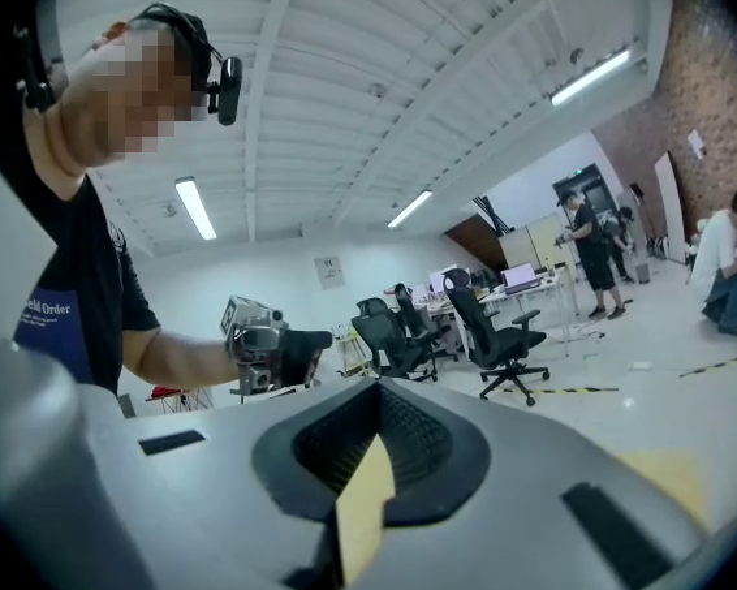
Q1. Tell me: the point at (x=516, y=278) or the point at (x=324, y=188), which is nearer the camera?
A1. the point at (x=516, y=278)

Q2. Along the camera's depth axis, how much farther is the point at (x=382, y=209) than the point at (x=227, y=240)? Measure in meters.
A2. 0.91 metres

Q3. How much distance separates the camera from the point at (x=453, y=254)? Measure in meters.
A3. 5.22 metres

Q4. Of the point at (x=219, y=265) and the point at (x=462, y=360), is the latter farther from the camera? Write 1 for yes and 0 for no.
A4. 0

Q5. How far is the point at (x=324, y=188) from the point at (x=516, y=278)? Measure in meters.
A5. 2.75 metres

